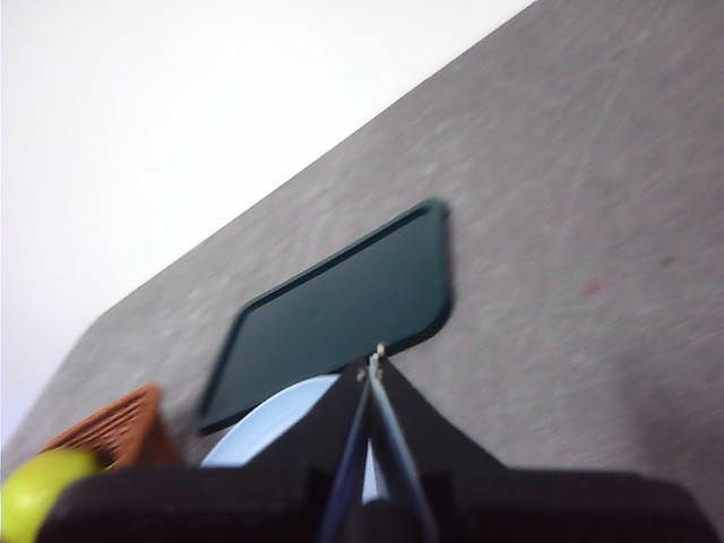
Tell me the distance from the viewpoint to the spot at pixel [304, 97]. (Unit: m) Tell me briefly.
About 0.749 meters from the camera.

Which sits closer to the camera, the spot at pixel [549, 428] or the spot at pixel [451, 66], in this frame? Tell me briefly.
The spot at pixel [549, 428] is the nearer one.

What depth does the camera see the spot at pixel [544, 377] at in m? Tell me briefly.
0.257 meters, roughly.

